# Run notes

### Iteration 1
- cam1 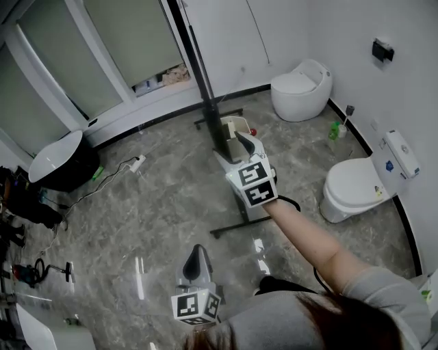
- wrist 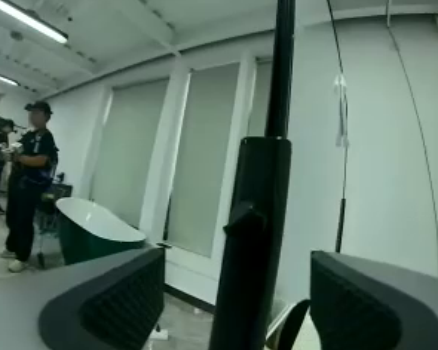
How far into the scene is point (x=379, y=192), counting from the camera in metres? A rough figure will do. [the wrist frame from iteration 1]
1.3

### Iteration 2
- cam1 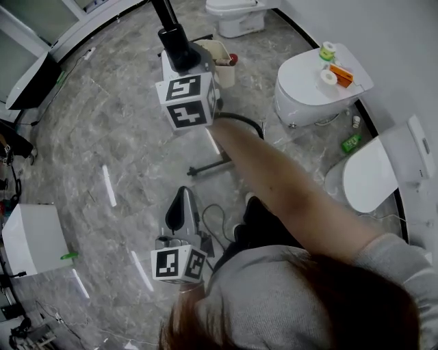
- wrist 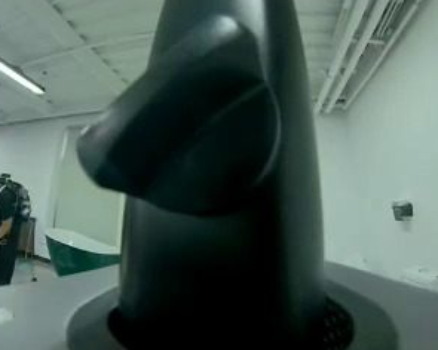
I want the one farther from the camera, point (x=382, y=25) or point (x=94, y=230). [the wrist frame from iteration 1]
point (x=94, y=230)
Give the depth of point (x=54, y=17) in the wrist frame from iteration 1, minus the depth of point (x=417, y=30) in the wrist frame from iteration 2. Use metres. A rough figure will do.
0.9
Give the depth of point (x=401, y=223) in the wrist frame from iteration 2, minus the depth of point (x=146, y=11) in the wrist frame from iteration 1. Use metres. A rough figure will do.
-0.3
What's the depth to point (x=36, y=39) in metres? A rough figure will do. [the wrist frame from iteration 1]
2.3
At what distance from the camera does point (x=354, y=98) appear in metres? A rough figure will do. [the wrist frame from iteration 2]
2.4
